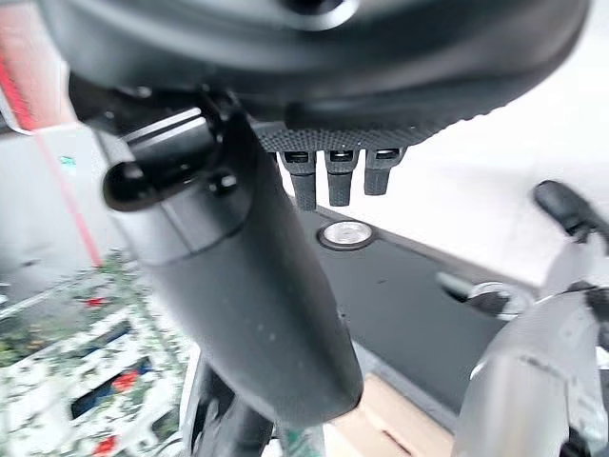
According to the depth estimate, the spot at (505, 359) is 9.1 inches from the camera.
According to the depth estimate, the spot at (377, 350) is 23.1 inches from the camera.
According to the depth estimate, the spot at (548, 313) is 10.9 inches from the camera.
